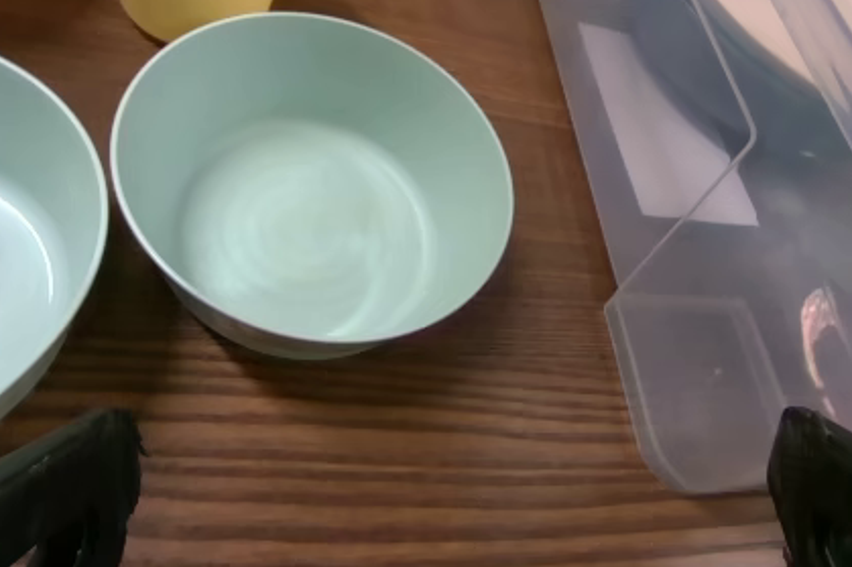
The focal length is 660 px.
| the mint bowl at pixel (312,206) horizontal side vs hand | left |
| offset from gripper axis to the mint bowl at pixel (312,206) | left by 5.2 centimetres, down by 3.1 centimetres |
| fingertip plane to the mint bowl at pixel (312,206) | 13.9 centimetres |
